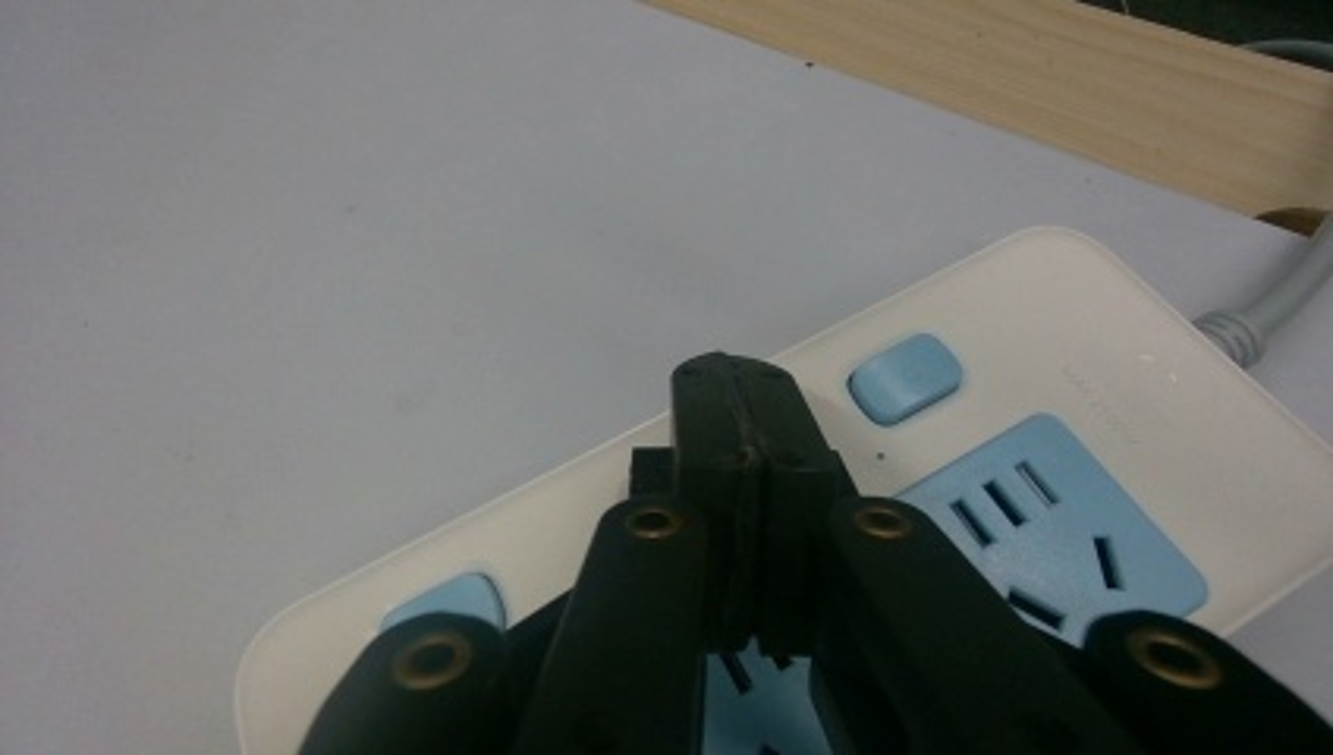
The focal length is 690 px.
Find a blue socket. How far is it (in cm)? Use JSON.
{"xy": [1073, 536], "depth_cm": 10.2}
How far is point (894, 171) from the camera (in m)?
0.18
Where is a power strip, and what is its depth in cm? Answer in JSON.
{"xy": [1105, 360], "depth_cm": 11.5}
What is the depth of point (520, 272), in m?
0.17
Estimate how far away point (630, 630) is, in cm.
5.8
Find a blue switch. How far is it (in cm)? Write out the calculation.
Position in the image: (903, 379)
Opposite edges: (855, 404), (953, 354)
Apparent size = sqrt((953 - 855)^2 + (404 - 354)^2) = 110 px
Actual size: about 1.9 cm
Depth = focal length * actual size / apparent size = 690 * 1.9 / 110 = 11.9 cm
